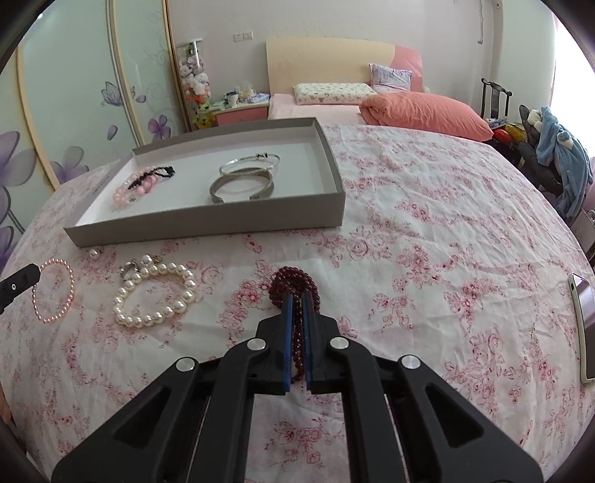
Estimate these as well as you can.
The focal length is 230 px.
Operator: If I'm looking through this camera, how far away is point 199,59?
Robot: 54.2 in
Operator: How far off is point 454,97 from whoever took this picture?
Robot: 68.8 in
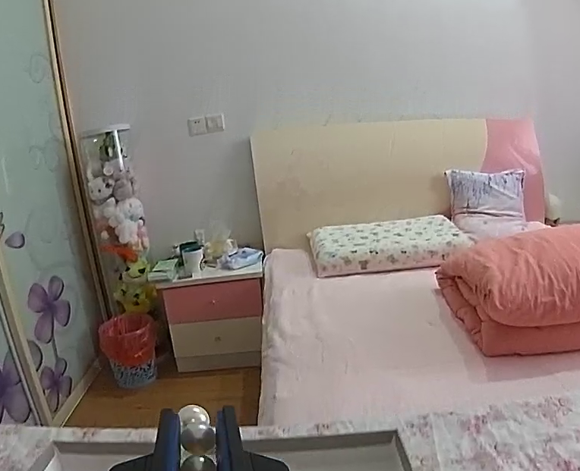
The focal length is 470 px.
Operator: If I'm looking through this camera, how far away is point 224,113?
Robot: 86.1 in
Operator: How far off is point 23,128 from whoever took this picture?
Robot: 67.2 in
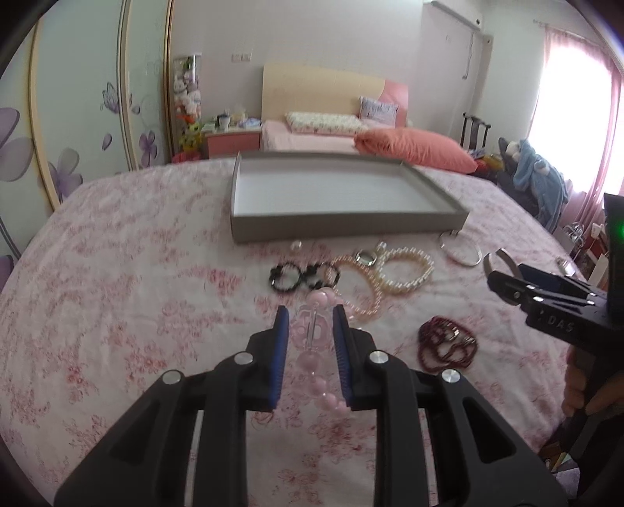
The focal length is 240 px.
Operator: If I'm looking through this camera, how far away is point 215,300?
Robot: 7.4 in
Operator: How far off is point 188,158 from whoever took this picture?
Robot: 66.0 in
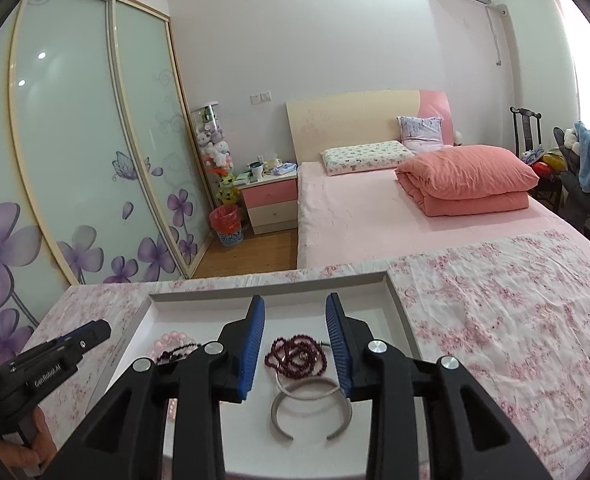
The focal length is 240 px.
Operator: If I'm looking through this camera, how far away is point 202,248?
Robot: 76.2 in
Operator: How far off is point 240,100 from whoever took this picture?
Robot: 71.2 in
